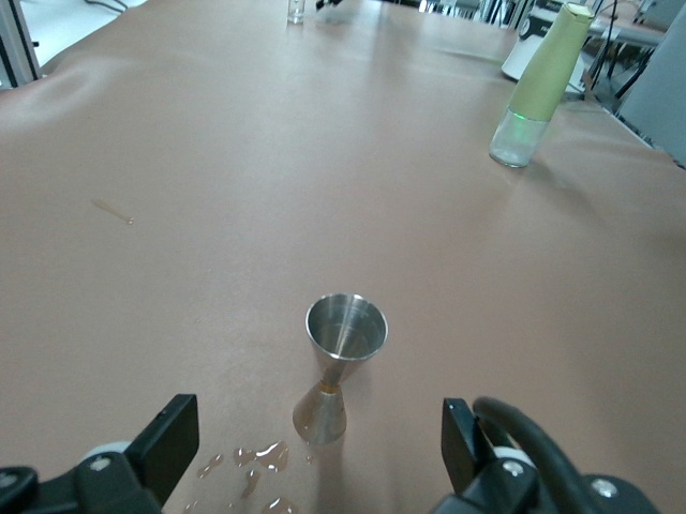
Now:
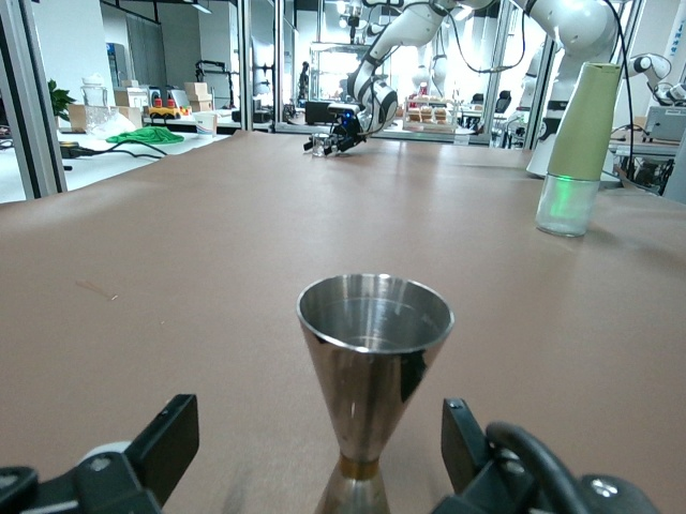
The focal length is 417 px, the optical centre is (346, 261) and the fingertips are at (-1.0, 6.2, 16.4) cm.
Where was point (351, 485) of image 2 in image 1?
[323, 395]
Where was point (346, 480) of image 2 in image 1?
[321, 392]
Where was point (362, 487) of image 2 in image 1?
[332, 398]
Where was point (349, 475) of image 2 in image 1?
[323, 390]
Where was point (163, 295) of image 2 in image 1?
[172, 220]
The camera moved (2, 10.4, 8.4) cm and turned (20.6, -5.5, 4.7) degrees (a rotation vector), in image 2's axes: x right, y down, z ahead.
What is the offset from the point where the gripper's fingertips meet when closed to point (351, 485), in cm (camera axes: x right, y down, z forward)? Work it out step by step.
In image 1: (323, 395)
Lens distortion: small
With the camera's turn undone = (323, 395) rotated by (-20.6, 5.5, -4.7) degrees = (383, 592)
Shift in y = 592 − 485 = 107 px
Pixels from centre = 592 − 261 = 331 px
Depth = (focal length × move down − pixels from centre × move ahead) ÷ shift = (417 × 10.4 − 331 × 8.4) ÷ 107 = (4336.8 − 2780.4) ÷ 107 = 1556.4 ÷ 107 = 14.5 cm
Right of the camera = (x − centre x) × depth ÷ focal length = (351 − 346) × 14.5 ÷ 417 = 0.2 cm
Down from the camera = (y − centre y) × depth ÷ focal length = (485 − 261) × 14.5 ÷ 417 = 7.8 cm
Offset = (right, down, depth) − fingertips = (0.2, 7.8, 14.5) − (-1.0, 6.2, 16.4) = (1.2, 1.6, -1.9) cm
Between the fingers? maybe
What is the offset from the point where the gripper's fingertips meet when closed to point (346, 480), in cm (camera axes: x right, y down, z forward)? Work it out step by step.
In image 1: (321, 392)
Lens distortion: small
With the camera's turn undone = (321, 392) rotated by (-20.6, 5.5, -4.7) degrees = (381, 588)
Shift in y = 588 − 480 = 108 px
Pixels from centre = 588 − 261 = 327 px
Depth = (focal length × move down − pixels from centre × move ahead) ÷ shift = (417 × 10.4 − 327 × 8.4) ÷ 108 = (4336.8 − 2746.8) ÷ 108 = 1590 ÷ 108 = 14.7 cm
Right of the camera = (x − centre x) × depth ÷ focal length = (346 − 346) × 14.7 ÷ 417 = 0.0 cm
Down from the camera = (y − centre y) × depth ÷ focal length = (480 − 261) × 14.7 ÷ 417 = 7.7 cm
Offset = (right, down, depth) − fingertips = (0.0, 7.7, 14.7) − (-1.0, 6.2, 16.4) = (1.0, 1.5, -1.7) cm
Between the fingers? maybe
